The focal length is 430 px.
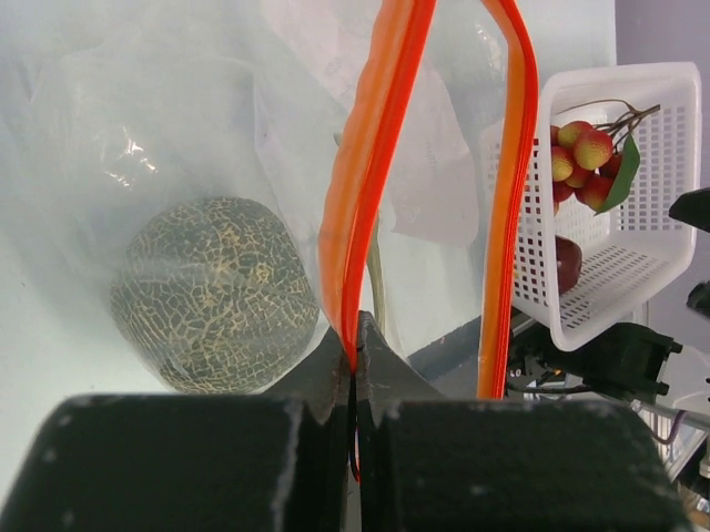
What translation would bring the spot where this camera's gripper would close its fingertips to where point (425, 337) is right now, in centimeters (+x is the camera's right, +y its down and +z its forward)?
(7.4, 5.5, 30.0)

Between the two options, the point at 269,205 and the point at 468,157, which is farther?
the point at 468,157

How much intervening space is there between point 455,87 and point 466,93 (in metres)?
0.017

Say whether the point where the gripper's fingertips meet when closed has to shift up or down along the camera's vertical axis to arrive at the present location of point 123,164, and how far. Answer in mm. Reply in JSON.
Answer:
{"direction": "up", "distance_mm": 83}

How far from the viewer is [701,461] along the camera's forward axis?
1.019 m

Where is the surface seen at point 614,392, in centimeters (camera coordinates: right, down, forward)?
(28.5, 13.8, 46.9)

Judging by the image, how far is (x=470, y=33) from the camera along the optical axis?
427mm

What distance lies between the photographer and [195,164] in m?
0.297

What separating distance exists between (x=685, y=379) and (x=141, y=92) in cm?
54.4

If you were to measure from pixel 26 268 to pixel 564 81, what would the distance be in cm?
41.5

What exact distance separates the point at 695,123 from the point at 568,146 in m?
0.245

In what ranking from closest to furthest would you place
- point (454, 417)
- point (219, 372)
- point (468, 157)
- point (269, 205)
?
point (454, 417), point (219, 372), point (269, 205), point (468, 157)

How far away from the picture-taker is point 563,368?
53.5 cm

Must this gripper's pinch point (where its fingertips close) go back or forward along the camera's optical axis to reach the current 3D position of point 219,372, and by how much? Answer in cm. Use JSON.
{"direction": "forward", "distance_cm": 9.0}

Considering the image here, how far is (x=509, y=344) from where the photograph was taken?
0.516m

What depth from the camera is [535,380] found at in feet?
1.812

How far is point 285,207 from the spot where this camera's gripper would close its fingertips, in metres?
0.208

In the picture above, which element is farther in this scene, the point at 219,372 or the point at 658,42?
the point at 658,42

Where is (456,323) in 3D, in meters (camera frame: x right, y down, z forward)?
(0.111, 0.061, 0.474)

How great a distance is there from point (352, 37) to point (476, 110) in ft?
0.528

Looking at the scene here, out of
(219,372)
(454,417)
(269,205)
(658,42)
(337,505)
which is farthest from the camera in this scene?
(658,42)

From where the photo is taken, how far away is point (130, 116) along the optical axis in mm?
271

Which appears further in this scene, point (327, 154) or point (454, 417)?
point (327, 154)

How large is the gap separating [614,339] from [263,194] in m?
0.414

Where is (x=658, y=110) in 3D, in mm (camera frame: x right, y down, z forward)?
(390, -203, 546)

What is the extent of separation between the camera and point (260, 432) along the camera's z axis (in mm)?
32

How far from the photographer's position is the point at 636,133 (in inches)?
22.92
